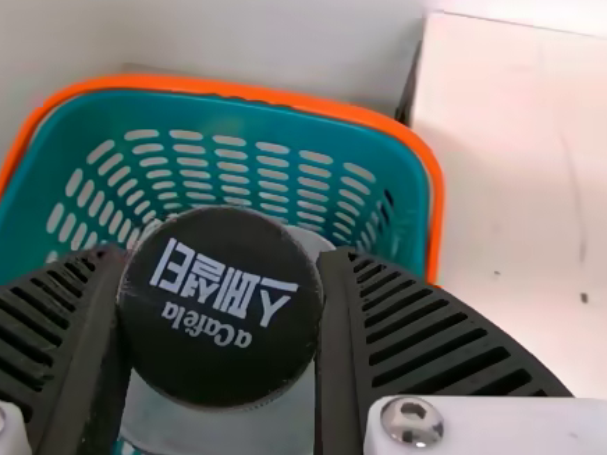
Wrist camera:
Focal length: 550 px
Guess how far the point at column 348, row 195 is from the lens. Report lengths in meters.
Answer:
0.437 m
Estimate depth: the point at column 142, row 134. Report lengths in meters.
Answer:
0.410 m
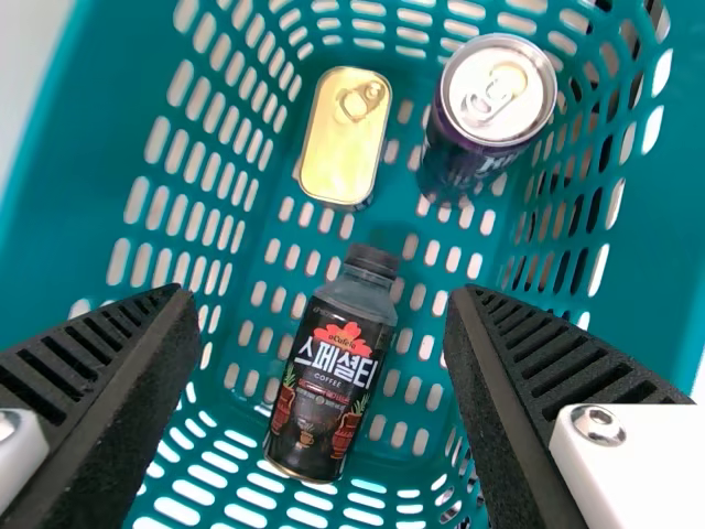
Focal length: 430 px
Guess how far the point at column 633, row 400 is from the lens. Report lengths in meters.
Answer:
0.076 m
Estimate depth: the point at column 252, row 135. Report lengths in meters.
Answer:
0.313 m
